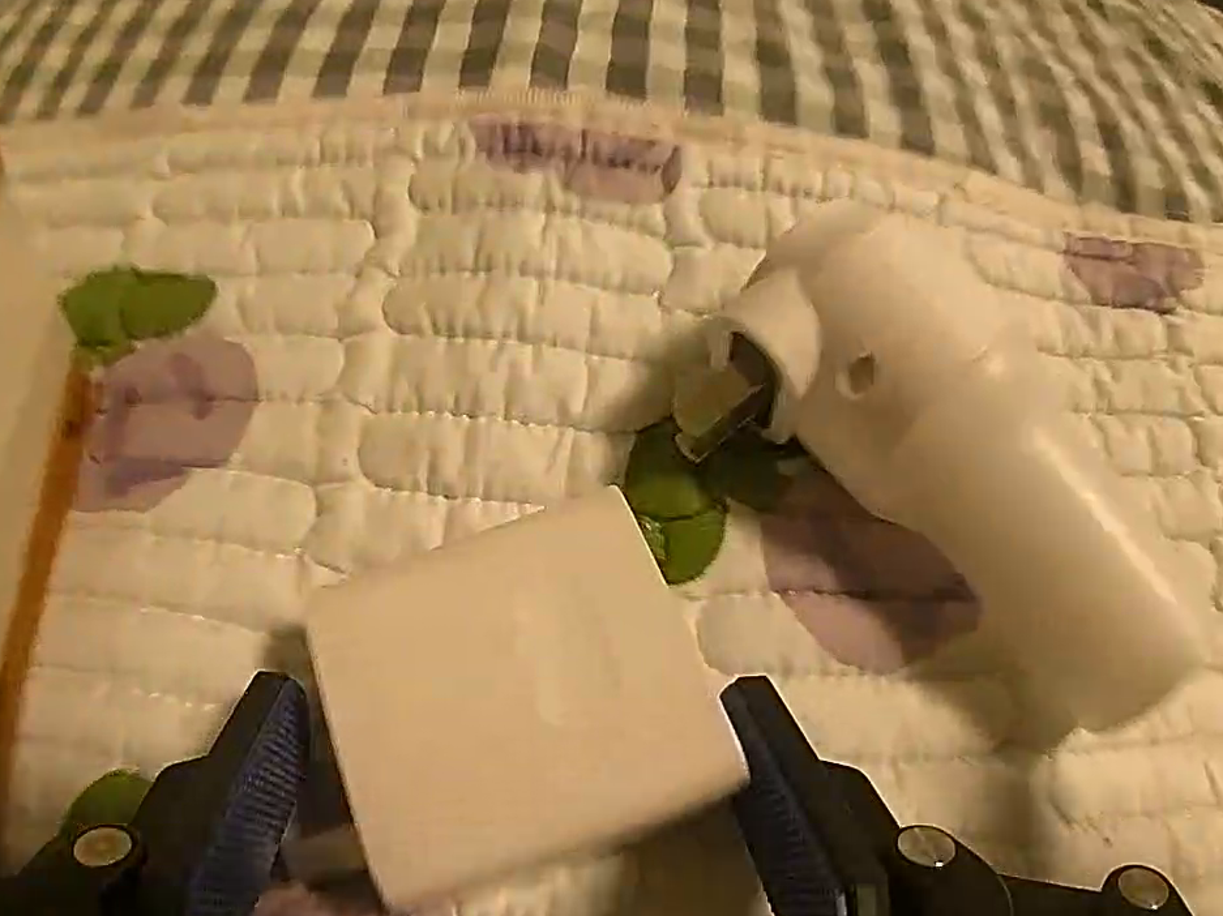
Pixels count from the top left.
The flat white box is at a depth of ten centimetres.
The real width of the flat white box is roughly five centimetres.
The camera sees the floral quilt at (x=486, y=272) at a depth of fifteen centimetres.
